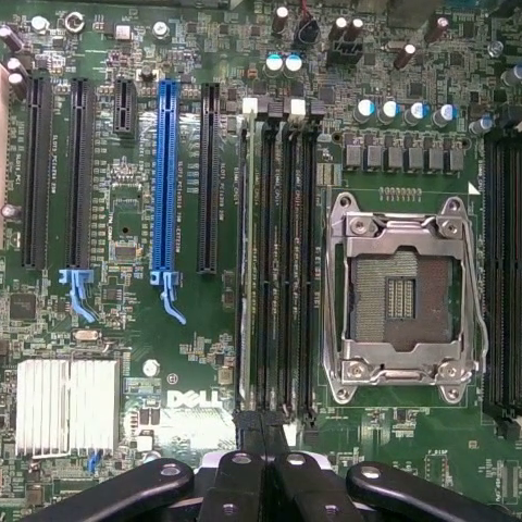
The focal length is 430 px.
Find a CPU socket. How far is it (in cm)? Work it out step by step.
Pixel: (402, 321)
Edges: (405, 214), (405, 384)
Span in pixels = 384 - 214 = 170 px
True span ≈ 8.3 cm
Distance from the camera = focal length · true span / span in pixels = 430 · 8.3 / 170 = 21.0 cm
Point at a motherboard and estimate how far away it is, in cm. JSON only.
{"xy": [211, 212], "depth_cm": 20.7}
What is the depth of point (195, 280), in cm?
20.8
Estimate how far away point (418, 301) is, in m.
0.21
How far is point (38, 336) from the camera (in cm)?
20.3
